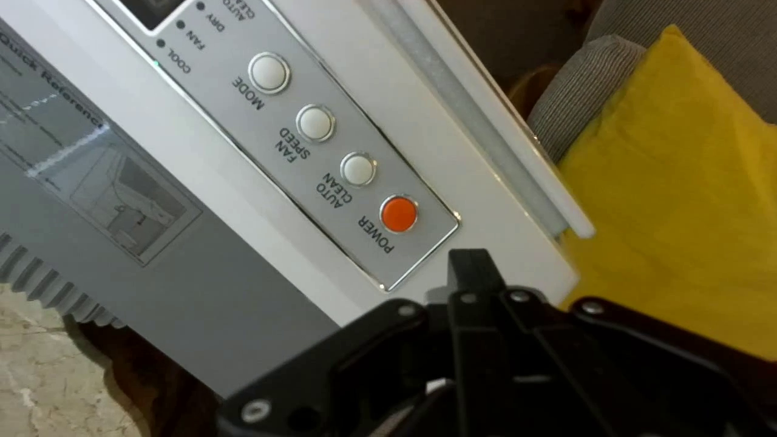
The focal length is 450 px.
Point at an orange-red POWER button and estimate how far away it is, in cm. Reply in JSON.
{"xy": [398, 213], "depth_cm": 19.4}
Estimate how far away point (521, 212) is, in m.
0.21
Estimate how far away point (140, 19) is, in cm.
16.1
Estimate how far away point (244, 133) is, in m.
0.18
